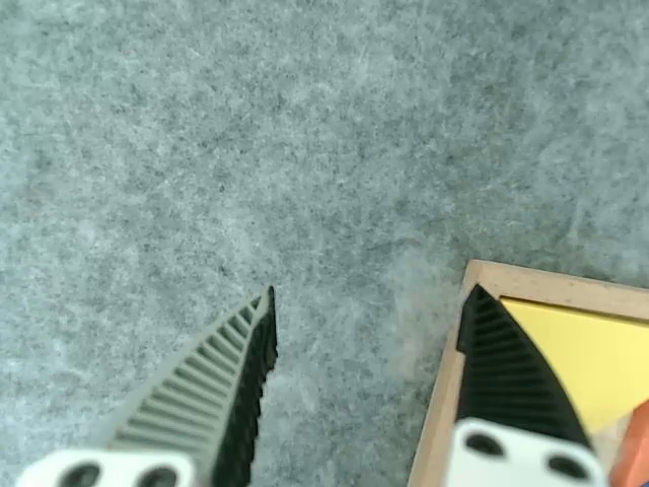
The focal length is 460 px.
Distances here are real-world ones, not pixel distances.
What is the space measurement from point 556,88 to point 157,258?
0.466 feet

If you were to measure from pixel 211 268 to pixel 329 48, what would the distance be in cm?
7.9

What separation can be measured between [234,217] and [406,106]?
2.59 inches

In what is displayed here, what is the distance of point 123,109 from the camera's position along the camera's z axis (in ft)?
0.448

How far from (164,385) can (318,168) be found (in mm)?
82

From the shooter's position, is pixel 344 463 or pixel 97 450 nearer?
pixel 97 450

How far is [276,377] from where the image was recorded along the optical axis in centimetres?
16.1

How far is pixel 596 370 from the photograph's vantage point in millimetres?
171

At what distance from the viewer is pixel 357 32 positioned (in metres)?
0.141

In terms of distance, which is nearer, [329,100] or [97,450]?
[97,450]

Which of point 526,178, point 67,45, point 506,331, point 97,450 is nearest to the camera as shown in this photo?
point 97,450

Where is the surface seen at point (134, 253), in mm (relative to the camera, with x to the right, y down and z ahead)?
(-60, 3, 146)

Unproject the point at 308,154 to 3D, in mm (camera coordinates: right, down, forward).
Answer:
(-4, -29, 147)

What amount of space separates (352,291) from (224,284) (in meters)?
0.043

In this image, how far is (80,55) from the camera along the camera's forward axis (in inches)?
5.21

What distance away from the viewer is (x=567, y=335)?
0.547 ft

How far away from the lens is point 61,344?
150mm

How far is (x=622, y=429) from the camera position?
183mm

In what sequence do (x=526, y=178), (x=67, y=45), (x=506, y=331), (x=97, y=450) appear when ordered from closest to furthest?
(x=97, y=450) < (x=506, y=331) < (x=67, y=45) < (x=526, y=178)

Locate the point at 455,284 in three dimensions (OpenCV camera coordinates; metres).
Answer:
(0.047, 0.014, 0.162)

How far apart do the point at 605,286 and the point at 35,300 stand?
7.65 inches

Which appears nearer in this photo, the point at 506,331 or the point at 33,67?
the point at 506,331

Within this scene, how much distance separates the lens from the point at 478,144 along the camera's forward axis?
153 millimetres
